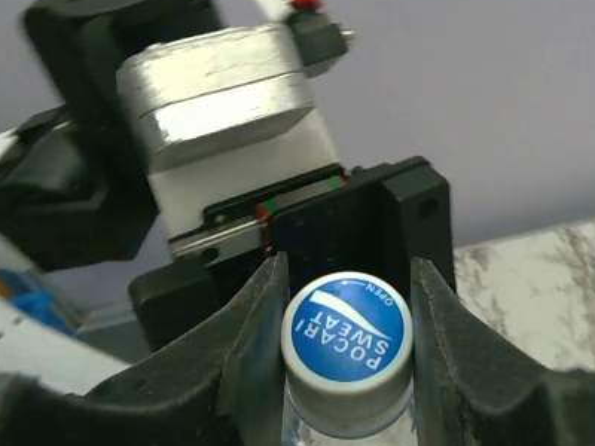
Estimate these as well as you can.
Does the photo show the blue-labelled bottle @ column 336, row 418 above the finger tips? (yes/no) No.
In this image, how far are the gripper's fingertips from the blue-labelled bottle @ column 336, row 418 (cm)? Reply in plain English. The distance separating the blue-labelled bottle @ column 336, row 418 from the fingertips is 4.1 cm.
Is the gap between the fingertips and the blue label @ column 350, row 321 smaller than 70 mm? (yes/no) yes
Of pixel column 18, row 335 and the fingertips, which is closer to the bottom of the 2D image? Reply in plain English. Pixel column 18, row 335 is closer to the bottom edge than the fingertips.
